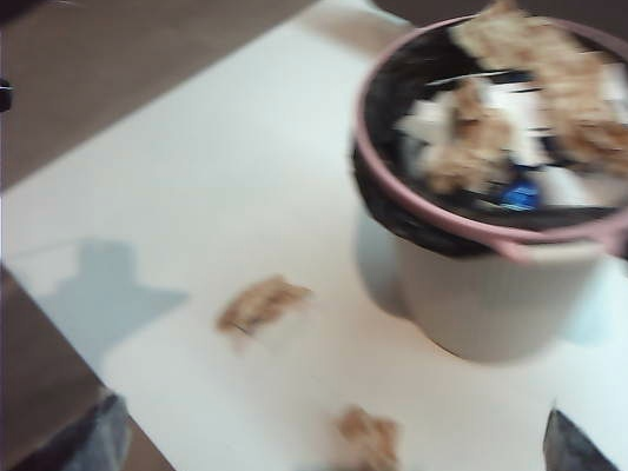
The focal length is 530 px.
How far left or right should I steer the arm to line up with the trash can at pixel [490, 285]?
right by 8.3 centimeters
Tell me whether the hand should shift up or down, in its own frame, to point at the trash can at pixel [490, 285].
down
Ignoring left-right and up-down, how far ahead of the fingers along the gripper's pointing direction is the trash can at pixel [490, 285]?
24.8 centimeters
